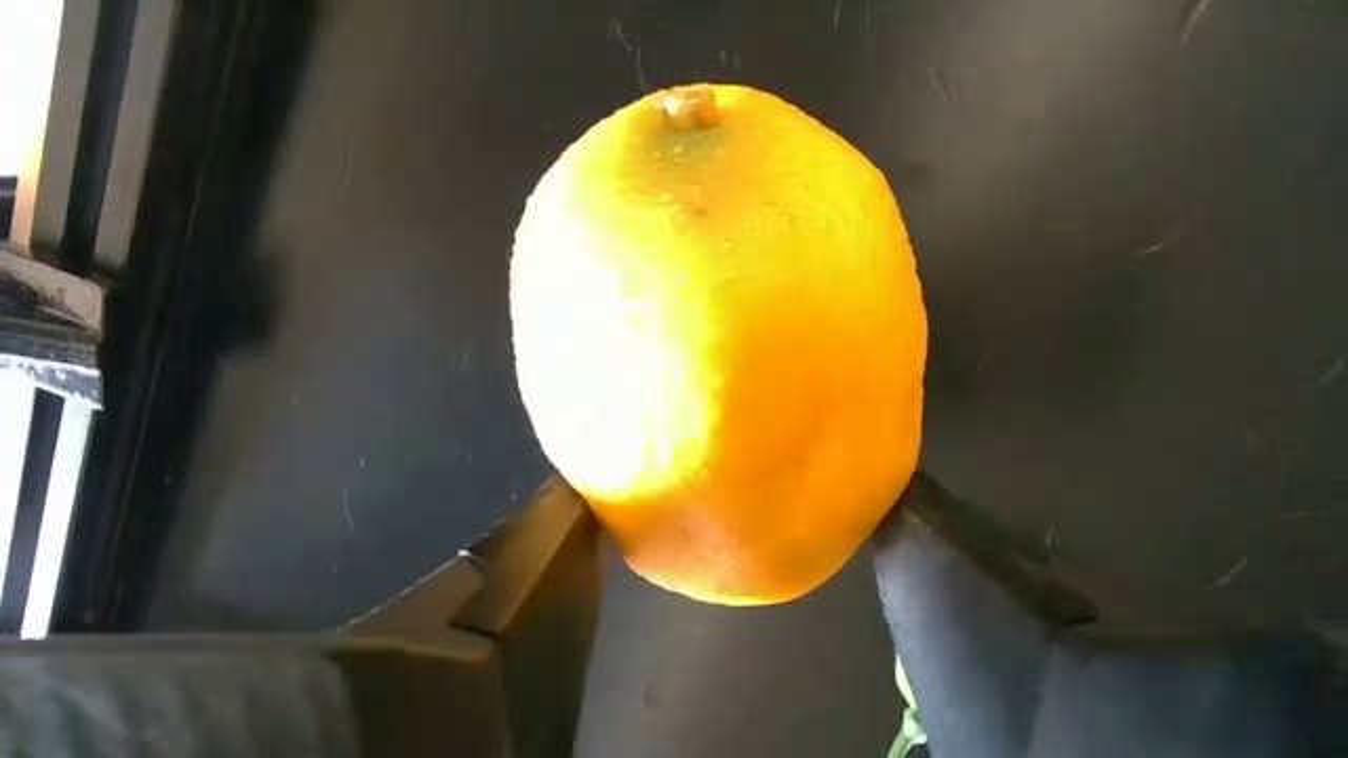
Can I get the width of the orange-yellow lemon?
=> 5.2 centimetres
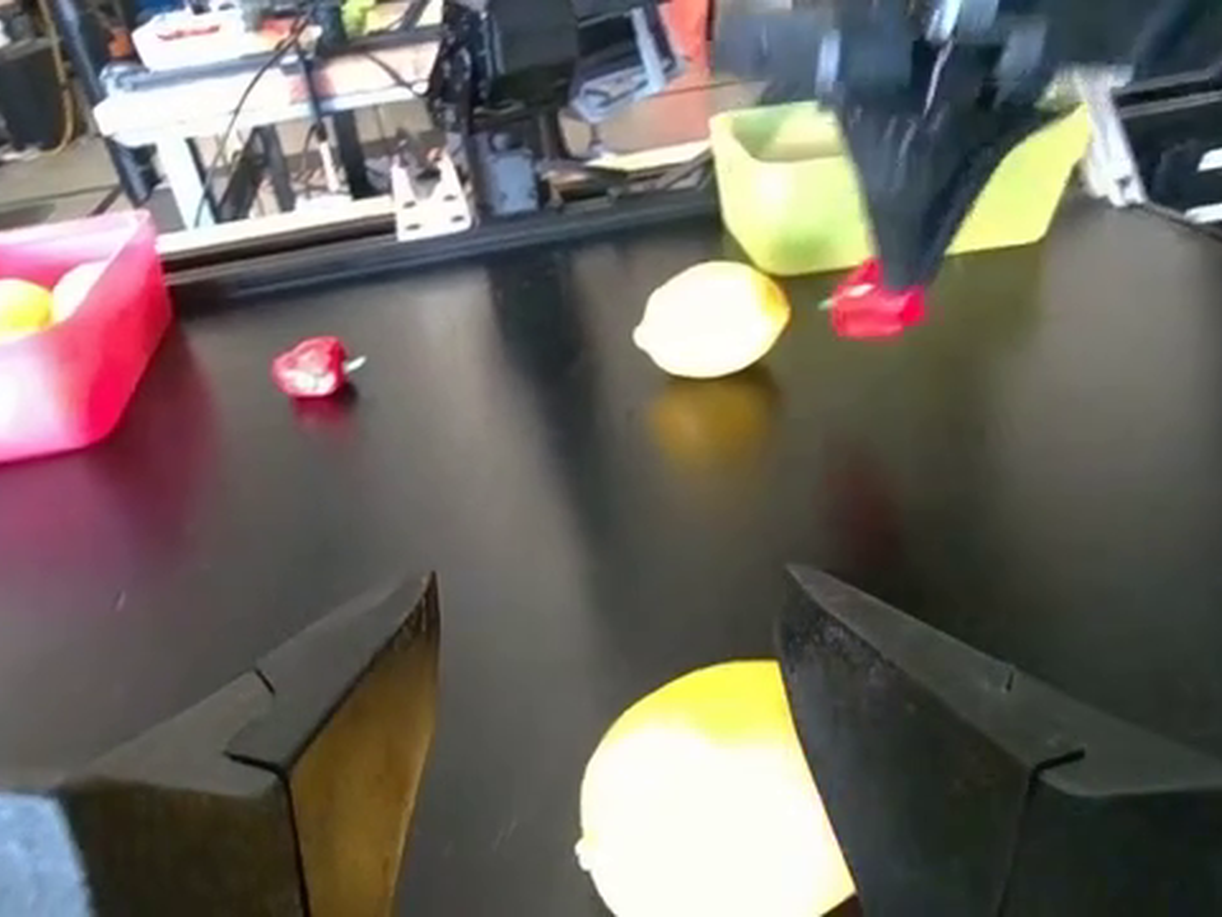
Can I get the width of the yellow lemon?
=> 6.1 centimetres
